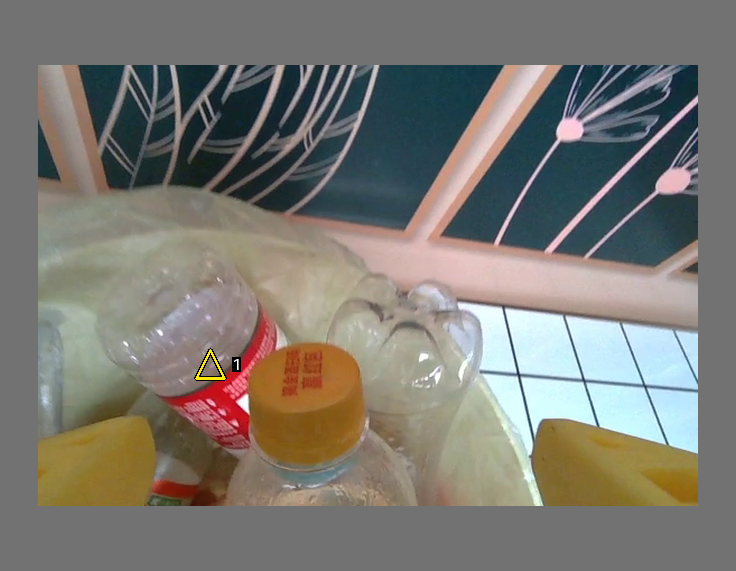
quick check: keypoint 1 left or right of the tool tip Pretty sure it's left.
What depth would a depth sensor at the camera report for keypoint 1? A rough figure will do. It's 179 millimetres away.
